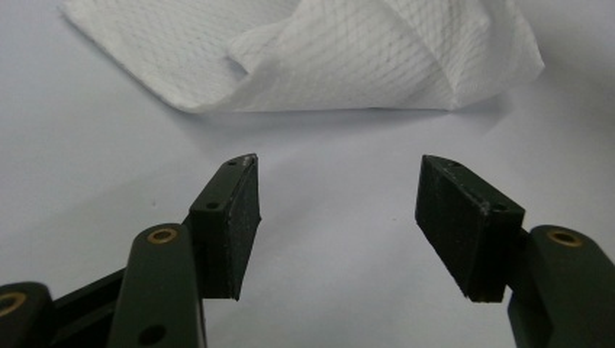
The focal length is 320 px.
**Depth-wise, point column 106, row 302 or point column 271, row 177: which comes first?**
Point column 106, row 302

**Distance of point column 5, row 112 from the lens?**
0.140 m

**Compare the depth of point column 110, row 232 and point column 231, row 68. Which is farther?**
Point column 231, row 68

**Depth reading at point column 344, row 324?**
0.139 m

